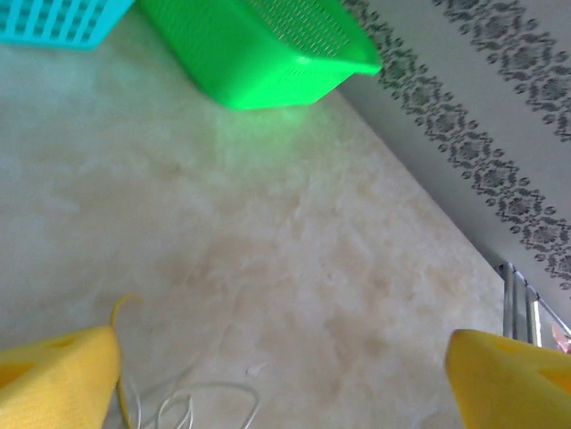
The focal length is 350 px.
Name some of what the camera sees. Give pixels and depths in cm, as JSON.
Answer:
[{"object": "green basket", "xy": [268, 54], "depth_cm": 27.2}]

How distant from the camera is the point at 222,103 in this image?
34.1 cm

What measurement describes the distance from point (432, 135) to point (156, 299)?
0.54 m

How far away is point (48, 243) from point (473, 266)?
51.1 centimetres

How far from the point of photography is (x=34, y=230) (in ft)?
0.60

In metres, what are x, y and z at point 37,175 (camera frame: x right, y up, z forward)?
(-0.140, 0.024, 0.200)

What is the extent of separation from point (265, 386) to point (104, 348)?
0.15 m

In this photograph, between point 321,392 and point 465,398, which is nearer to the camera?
point 465,398

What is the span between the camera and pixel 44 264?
0.18m

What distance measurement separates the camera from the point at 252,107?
0.36 meters

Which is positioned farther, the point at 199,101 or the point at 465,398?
the point at 199,101

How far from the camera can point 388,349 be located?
296 millimetres

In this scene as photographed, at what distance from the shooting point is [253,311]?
9.33 inches

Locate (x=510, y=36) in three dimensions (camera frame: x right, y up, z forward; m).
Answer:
(0.327, 0.256, 0.491)

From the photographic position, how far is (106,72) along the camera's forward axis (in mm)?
278

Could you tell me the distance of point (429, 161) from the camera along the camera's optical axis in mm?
607

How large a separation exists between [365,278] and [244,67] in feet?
0.71

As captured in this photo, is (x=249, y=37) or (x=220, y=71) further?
(x=220, y=71)
